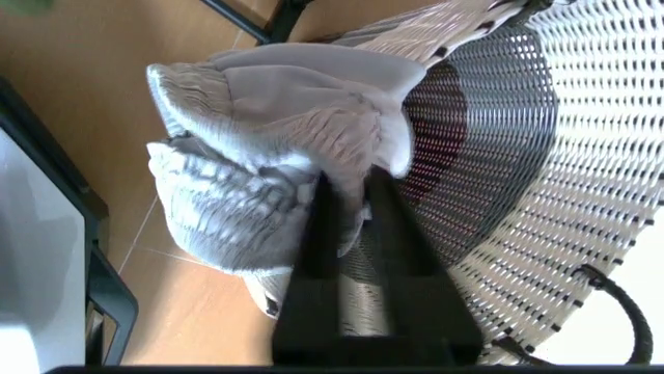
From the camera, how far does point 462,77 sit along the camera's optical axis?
0.544m

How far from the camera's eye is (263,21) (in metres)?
0.558

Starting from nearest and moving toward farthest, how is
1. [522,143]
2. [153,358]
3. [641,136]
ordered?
1. [641,136]
2. [522,143]
3. [153,358]

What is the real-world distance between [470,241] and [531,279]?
10.0 centimetres

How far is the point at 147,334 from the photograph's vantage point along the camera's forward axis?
66.2 centimetres

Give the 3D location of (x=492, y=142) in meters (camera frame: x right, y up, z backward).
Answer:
(0.274, 0.081, -0.570)

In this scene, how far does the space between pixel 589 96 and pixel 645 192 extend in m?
0.134

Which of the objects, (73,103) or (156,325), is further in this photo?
(156,325)

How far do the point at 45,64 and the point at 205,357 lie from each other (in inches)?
24.66

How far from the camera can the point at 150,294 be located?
0.637 m

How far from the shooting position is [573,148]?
471mm

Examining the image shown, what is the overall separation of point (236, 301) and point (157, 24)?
53.4cm

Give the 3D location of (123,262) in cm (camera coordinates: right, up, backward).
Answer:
(-36.9, -12.8, -59.5)

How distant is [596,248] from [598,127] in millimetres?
166

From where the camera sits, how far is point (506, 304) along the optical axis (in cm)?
38.3

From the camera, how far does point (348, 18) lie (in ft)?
2.028

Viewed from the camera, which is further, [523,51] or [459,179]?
[459,179]

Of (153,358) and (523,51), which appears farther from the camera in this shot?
(153,358)

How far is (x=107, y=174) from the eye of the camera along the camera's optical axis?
547 mm

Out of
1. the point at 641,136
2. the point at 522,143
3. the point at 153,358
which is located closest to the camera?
the point at 641,136

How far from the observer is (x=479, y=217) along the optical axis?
51.0 centimetres

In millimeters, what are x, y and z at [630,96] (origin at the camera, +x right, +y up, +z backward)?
(349, 110, -387)

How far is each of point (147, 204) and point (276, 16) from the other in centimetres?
39.2
